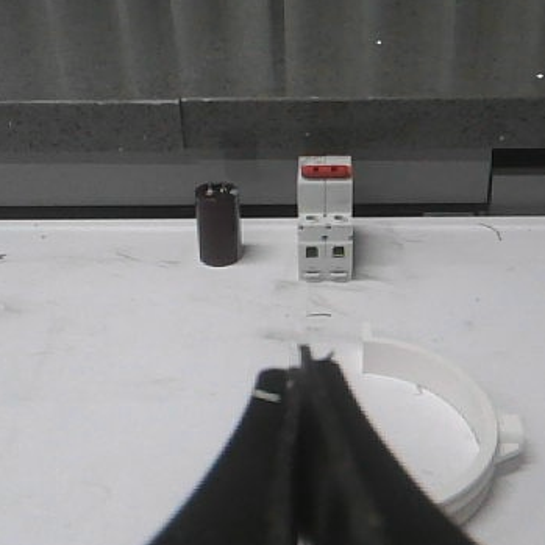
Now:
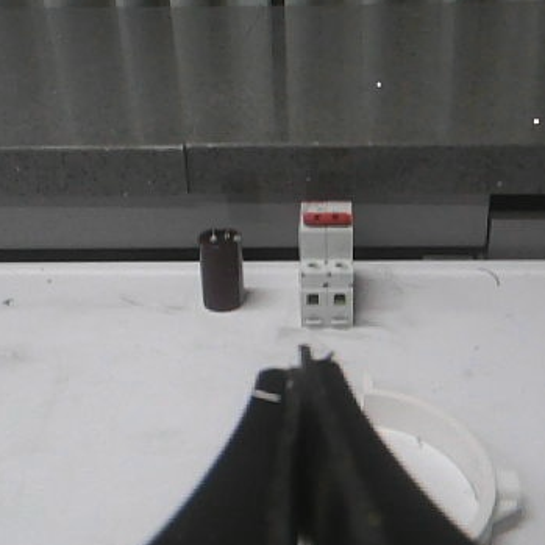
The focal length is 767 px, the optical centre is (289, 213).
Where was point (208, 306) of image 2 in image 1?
[204, 261]
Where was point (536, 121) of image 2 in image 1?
[539, 75]
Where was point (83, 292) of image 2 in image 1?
[78, 248]
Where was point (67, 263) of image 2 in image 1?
[62, 220]
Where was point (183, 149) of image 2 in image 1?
[179, 103]
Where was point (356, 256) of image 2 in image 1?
[356, 212]
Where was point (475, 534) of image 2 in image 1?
[476, 476]
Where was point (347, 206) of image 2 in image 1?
[346, 160]
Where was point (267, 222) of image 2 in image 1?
[265, 178]
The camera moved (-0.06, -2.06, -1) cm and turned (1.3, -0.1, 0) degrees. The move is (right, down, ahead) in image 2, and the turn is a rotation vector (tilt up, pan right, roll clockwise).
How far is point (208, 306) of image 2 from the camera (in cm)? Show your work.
In image 1: (204, 261)
Lens distortion: small
Corrected for the turn = (204, 261) rotated by (-1.3, 0.1, 0) degrees = (205, 278)
Shift in y = 278 - 306 = -28 px
Pixels from centre = 278 - 213 = 65 px
Depth = (focal length · move down - pixels from centre · move ahead) / shift = (767 · (-2.06) - 65 · (-1)) / (-28) = (-1580.02 - (-65)) / (-28) = -1515.02 / (-28) = 54.1 cm
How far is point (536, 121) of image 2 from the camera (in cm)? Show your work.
In image 1: (539, 75)
Lens distortion: small
Corrected for the turn = (539, 75) rotated by (-1.3, 0.1, 0) degrees = (540, 93)
Shift in y = 93 - 121 = -28 px
Pixels from centre = 93 - 213 = -120 px
Depth = (focal length · move down - pixels from centre · move ahead) / shift = (767 · (-2.06) - (-120) · (-1)) / (-28) = (-1580.02 - 120) / (-28) = -1700.02 / (-28) = 60.7 cm
